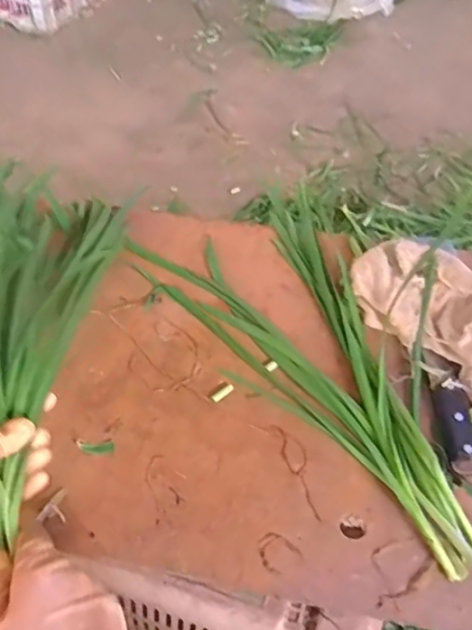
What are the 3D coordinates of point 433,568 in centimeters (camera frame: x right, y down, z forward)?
(16.0, 20.6, 45.7)

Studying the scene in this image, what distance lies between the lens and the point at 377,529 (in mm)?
473

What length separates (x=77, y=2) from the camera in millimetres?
1708

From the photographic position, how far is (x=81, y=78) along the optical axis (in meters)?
1.507

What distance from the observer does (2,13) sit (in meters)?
1.629

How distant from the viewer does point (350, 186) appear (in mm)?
1317

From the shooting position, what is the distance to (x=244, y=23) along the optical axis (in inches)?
68.19

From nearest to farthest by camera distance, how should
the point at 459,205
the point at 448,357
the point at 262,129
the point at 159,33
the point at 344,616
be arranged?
the point at 344,616 < the point at 448,357 < the point at 459,205 < the point at 262,129 < the point at 159,33

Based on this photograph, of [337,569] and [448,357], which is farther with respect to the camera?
[448,357]

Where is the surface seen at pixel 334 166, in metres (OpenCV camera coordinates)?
(0.221, -0.334, 1.352)

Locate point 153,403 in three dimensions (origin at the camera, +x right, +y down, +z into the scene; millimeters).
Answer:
(-79, 85, 528)

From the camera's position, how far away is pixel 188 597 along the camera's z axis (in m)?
0.445

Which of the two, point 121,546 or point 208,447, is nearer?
point 121,546

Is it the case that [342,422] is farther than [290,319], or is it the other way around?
[290,319]

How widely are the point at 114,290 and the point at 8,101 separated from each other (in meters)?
1.063

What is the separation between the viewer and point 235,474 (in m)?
0.490

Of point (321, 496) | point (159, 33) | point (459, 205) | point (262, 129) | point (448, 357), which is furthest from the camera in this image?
point (159, 33)

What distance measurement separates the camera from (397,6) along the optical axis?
1.770 metres

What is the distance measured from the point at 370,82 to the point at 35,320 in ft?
4.370

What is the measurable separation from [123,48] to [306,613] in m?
1.548

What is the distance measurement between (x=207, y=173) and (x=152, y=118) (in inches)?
9.74

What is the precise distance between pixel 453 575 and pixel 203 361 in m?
0.283

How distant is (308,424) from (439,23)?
5.296 feet
